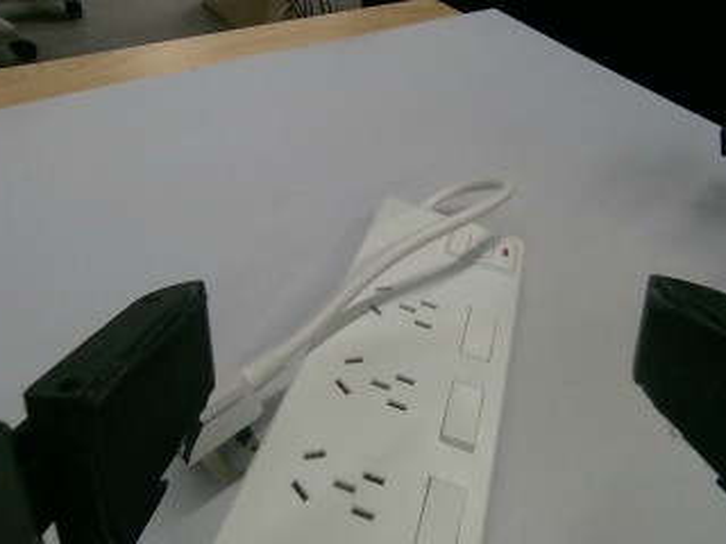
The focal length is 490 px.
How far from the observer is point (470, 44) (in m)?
0.52

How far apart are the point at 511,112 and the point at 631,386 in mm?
272

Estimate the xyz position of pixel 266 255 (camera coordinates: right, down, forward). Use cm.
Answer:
(-5.4, -1.0, 27.8)

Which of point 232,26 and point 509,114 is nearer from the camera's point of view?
point 509,114

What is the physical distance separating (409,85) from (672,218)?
24.1cm

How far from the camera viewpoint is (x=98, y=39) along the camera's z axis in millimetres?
1651

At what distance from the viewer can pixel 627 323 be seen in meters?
0.28

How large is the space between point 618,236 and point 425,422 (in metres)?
0.22

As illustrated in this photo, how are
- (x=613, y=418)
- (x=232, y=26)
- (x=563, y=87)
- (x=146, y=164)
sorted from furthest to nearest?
(x=232, y=26), (x=563, y=87), (x=146, y=164), (x=613, y=418)

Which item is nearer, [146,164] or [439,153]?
[146,164]

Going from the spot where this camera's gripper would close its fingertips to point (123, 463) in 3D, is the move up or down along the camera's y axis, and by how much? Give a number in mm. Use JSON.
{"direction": "down", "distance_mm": 18}

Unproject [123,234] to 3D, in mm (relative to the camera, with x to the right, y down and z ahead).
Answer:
(-133, -21, 275)

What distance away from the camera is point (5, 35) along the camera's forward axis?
1.42m

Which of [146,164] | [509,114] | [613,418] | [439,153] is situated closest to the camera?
[613,418]

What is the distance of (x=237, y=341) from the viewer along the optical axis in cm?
23.8

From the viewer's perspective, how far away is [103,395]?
0.06 metres

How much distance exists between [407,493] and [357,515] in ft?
0.07

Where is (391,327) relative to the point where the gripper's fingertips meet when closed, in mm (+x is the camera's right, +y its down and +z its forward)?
(1, 18, 112)

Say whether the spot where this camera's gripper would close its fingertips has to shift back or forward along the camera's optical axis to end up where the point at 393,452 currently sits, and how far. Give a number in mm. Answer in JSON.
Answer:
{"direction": "forward", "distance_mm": 72}

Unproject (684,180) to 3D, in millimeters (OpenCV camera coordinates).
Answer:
(261, -75, 393)

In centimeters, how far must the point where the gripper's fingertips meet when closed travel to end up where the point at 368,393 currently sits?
9.8

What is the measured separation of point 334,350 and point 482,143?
0.25 meters

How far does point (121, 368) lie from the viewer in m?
0.07

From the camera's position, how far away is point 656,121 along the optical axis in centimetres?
46.1

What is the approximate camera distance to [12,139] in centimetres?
31.6

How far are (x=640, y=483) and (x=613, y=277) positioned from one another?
131mm

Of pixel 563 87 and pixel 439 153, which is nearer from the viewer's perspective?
pixel 439 153
